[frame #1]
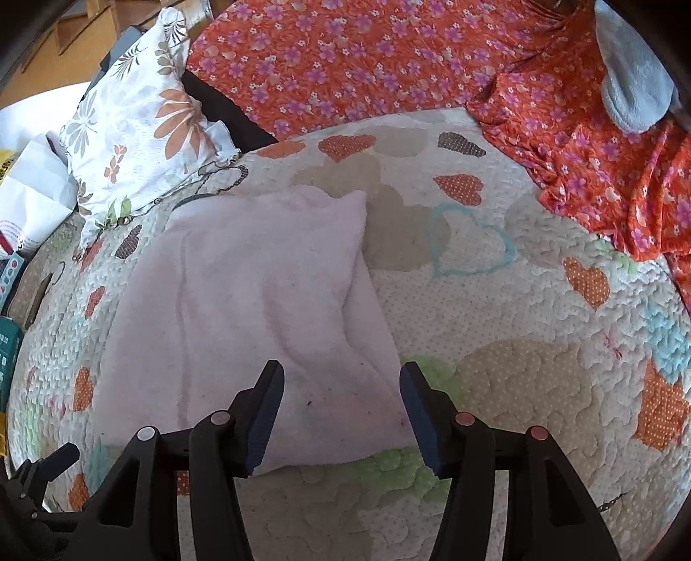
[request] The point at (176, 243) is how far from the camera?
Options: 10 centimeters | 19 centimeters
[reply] 19 centimeters
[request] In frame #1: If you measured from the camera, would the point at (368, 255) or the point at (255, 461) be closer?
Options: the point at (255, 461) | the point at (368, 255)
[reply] the point at (255, 461)
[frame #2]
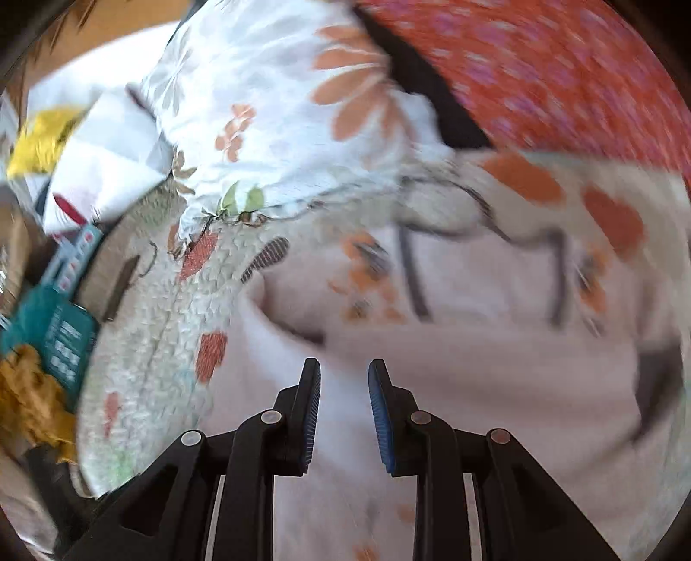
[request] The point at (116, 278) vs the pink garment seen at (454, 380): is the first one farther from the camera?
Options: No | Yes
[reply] Yes
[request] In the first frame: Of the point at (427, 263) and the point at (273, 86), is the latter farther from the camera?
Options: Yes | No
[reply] Yes
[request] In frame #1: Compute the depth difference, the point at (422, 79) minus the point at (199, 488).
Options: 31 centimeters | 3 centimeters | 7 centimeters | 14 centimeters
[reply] 31 centimeters
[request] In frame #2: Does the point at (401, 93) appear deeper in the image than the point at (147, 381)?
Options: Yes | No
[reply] No
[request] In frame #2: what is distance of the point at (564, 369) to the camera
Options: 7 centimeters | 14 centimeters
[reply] 14 centimeters
